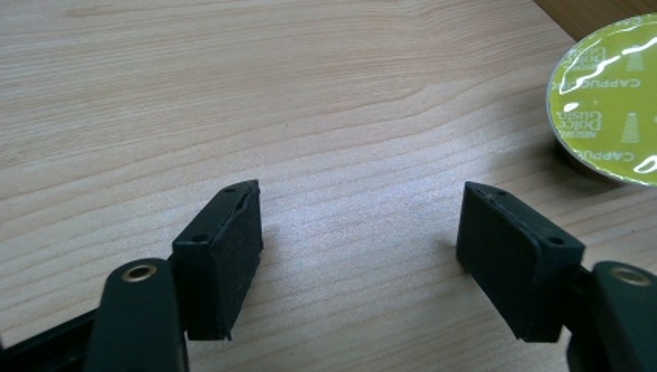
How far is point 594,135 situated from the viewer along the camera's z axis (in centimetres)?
10.1

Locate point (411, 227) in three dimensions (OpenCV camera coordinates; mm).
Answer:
(27, 14, 112)

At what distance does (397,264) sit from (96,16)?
0.188m

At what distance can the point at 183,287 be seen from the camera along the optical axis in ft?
0.223

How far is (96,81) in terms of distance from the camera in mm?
145

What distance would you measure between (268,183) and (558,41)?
0.502ft

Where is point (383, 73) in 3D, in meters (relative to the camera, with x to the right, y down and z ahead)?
(0.024, -0.049, 0.147)

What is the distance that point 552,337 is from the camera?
6.6cm

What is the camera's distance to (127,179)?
12.1 centimetres

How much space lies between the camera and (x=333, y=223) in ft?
0.369

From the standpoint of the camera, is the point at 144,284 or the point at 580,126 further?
the point at 580,126

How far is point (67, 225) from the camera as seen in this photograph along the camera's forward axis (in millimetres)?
112

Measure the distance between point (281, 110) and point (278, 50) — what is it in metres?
0.037

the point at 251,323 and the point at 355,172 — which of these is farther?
the point at 355,172

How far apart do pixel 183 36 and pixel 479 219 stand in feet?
0.506

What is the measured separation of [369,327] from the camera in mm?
96

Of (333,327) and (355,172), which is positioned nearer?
(333,327)
